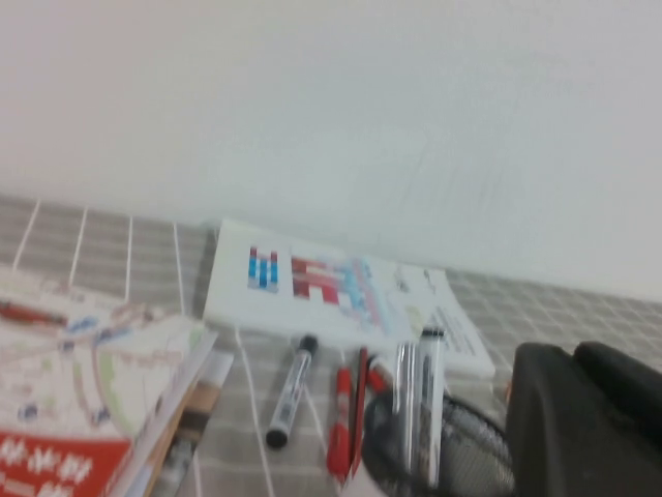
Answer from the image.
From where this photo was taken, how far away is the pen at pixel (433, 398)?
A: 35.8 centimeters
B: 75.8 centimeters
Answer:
A
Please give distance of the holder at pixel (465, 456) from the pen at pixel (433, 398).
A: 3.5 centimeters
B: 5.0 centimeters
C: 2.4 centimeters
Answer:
A
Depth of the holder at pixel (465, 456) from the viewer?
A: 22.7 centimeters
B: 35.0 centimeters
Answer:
B
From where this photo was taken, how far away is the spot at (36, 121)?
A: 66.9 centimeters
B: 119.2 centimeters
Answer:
A
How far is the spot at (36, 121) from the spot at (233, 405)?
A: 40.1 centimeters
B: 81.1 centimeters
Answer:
A
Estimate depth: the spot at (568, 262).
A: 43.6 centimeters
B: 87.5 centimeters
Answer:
B
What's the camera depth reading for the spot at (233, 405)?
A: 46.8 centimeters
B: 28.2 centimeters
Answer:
A
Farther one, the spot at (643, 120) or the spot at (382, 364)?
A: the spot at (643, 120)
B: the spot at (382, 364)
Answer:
A
